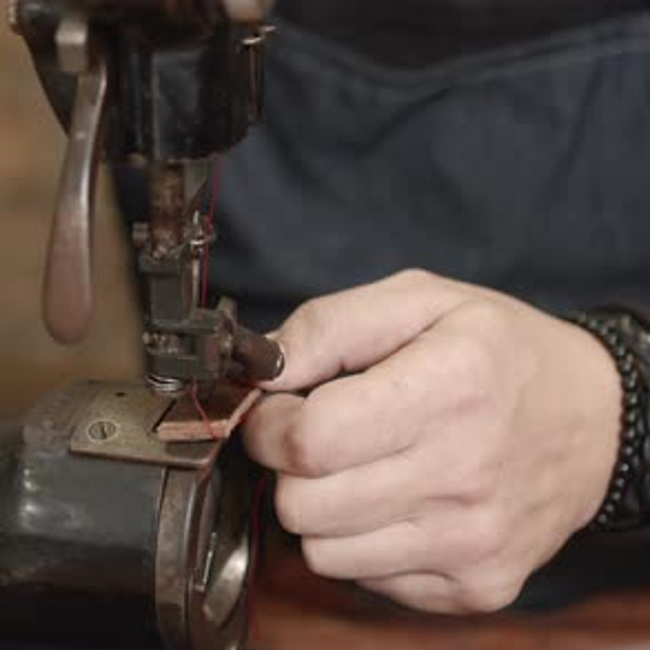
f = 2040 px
how much farther is the surface at x=353, y=165 compared to the surface at x=480, y=311
Measure in cm. -> 16.3 cm
How far is the metal lever from where the picture was taken (cm)? -> 51.3 cm
How far apart are the surface at x=480, y=311 and the metal lever at x=76, y=200 in real space, point to point (cm)? -> 14.2 cm
how far apart the surface at x=61, y=555 and the surface at x=353, y=165
Measure in cm. -> 24.2 cm
